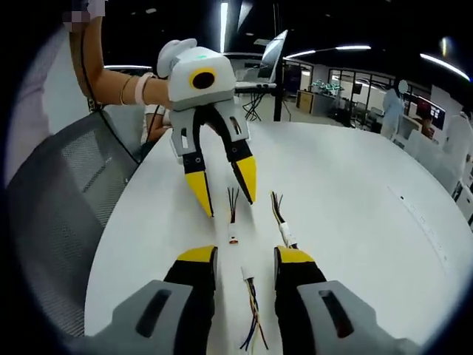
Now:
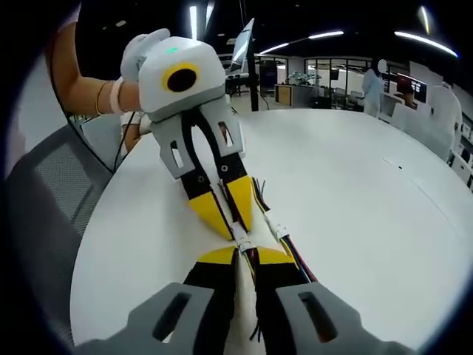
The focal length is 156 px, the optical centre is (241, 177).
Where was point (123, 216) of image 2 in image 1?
[151, 207]
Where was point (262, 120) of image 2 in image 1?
[282, 130]
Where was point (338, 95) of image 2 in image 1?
[358, 109]
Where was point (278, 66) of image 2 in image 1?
[302, 72]
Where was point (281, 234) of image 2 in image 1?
[291, 242]
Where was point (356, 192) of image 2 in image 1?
[355, 214]
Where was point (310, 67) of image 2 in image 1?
[334, 77]
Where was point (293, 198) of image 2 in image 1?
[302, 212]
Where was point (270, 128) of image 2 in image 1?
[290, 141]
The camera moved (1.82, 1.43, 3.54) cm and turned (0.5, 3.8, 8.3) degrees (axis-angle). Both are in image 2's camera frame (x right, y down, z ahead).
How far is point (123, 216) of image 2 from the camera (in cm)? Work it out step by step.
In image 1: (151, 207)
Lens distortion: too large to triangulate
Estimated depth: about 16.1 cm
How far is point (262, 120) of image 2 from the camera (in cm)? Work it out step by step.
In image 1: (282, 130)
Lens distortion: small
Without the rotation = (282, 130) rotated by (-0.5, -3.8, -8.3) degrees = (264, 128)
Disparity in y = 128 - 120 = 8 px, too small to triangulate
Estimated depth: about 45.1 cm
